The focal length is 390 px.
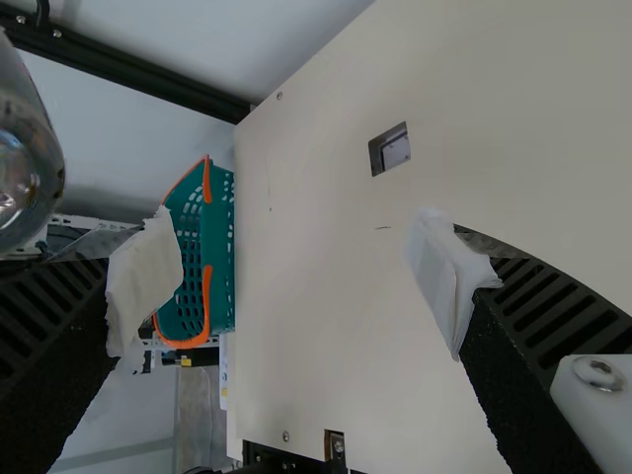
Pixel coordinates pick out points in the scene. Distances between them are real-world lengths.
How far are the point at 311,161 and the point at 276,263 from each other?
0.177 m

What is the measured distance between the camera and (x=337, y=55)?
0.584 m

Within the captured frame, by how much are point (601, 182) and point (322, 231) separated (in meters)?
0.341

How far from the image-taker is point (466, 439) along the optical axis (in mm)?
369

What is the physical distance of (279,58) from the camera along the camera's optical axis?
697 millimetres

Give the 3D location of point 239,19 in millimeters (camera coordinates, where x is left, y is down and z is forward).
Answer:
(123, -346, 612)

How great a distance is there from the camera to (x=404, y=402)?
16.80 inches

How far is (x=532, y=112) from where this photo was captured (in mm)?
357

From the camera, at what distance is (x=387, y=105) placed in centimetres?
49.5

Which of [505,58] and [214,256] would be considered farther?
[214,256]

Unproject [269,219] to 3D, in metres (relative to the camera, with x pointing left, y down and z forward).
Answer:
(0.083, -0.029, 0.675)

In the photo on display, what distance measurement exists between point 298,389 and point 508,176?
0.401 meters

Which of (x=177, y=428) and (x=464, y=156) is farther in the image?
(x=177, y=428)

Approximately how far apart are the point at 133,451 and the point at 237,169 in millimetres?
2504

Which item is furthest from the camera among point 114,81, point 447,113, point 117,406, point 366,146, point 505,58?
point 117,406

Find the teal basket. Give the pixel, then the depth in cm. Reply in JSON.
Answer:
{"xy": [222, 257], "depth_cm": 73.4}

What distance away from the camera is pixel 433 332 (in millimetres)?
410

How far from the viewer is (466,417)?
0.372m
